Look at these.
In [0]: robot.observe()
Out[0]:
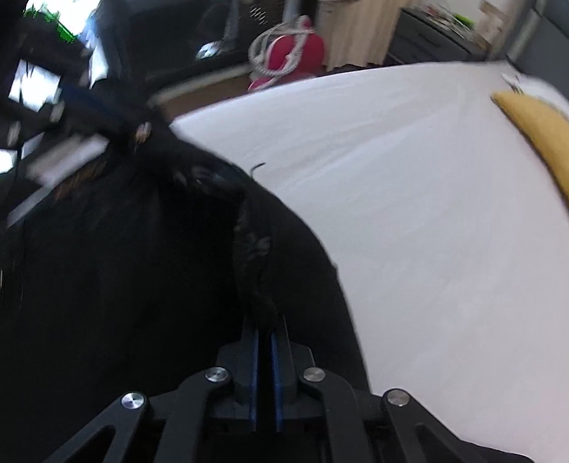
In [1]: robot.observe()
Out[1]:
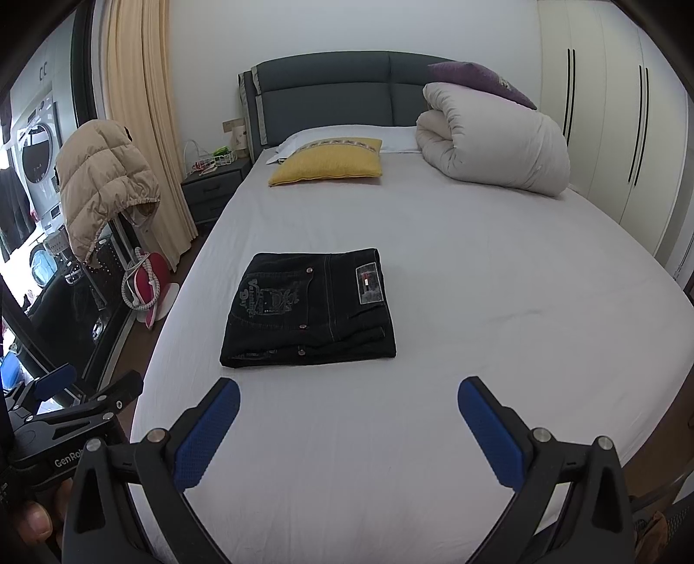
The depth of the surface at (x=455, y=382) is 31 cm.
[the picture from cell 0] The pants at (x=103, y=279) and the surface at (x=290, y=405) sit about 13 cm from each other.
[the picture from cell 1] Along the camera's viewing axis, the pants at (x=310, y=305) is 39 cm out.
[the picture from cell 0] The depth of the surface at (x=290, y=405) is 6 cm.
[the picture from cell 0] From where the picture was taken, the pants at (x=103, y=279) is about 13 cm away.
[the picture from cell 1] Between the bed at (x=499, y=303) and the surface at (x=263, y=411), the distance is 41 cm.
